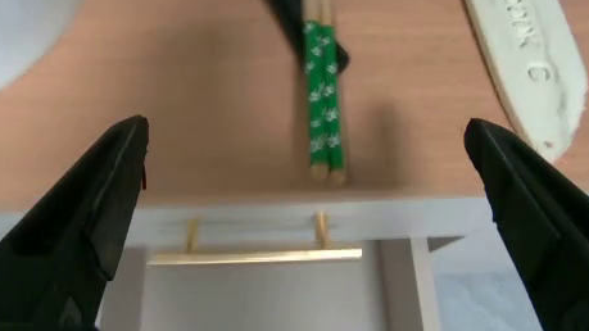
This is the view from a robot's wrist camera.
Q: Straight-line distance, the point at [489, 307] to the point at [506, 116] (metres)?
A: 0.844
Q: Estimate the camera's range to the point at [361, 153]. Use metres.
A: 0.212
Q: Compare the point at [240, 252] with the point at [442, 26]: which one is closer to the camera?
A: point at [442, 26]
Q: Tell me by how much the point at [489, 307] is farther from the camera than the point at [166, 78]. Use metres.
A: 0.718
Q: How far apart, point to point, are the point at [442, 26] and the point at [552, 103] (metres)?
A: 0.071
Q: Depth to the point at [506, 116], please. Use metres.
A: 0.222
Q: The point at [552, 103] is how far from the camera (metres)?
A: 0.220
